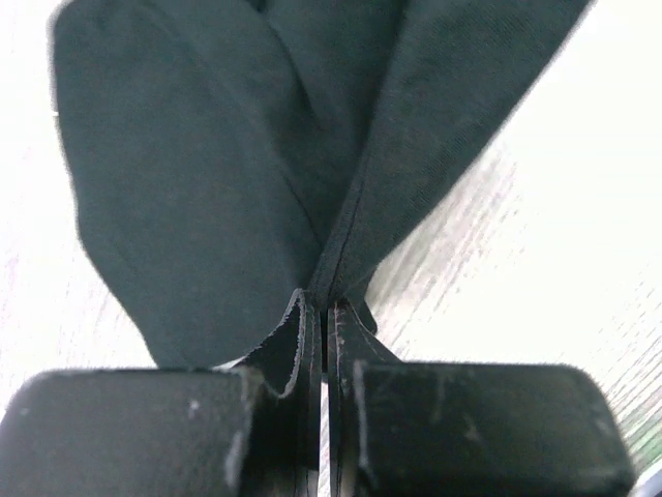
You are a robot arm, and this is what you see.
**Estimate how far from the lens the point at (x=395, y=46) is.
a: 150 mm
b: 72 mm**
a

**So how far away from us is the point at (x=221, y=237) in this picture?
a: 551 mm
b: 121 mm
c: 201 mm
d: 333 mm**
c

**Measure the straight-line distance from the point at (x=395, y=46) to the point at (x=246, y=281).
a: 126 mm
b: 213 mm
c: 361 mm
d: 75 mm**
a

**What's the as-the-crow-flies distance from the point at (x=221, y=237) to the point at (x=365, y=376)?
a: 601 mm
b: 175 mm
c: 95 mm
d: 325 mm**
b

